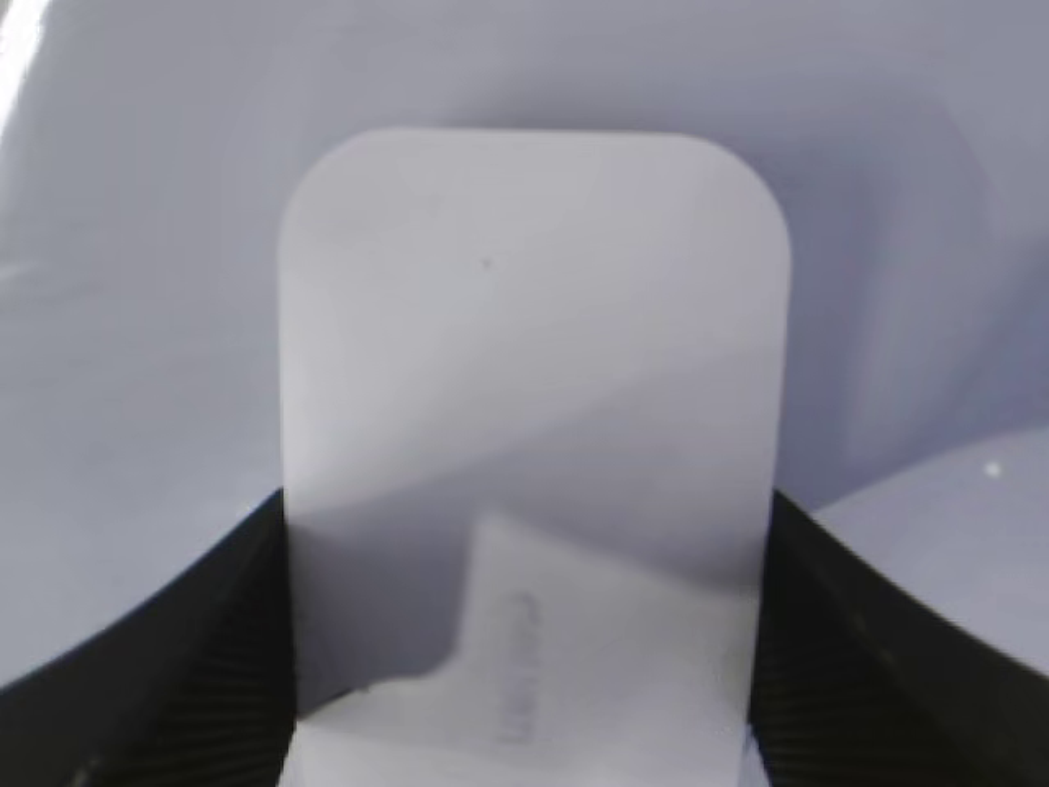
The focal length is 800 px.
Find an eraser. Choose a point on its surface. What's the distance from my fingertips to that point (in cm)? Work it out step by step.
Where the fingertips would meet: at (520, 532), depth: about 12.1 cm
Eraser: at (525, 361), depth: about 9.6 cm
Ahead = object depth - fingertip depth = 9.6 - 12.1 = -2.5 cm
Right of the fingertips: about 0.1 cm
Down from the fingertips: about -2.6 cm
Distance = sqrt(ahead^2 + right^2 + down^2) = sqrt((-2.5)^2 + 0.1^2 + (-2.6)^2) = 3.6 cm
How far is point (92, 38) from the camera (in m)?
0.125
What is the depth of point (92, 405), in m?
0.140
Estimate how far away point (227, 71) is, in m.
0.126
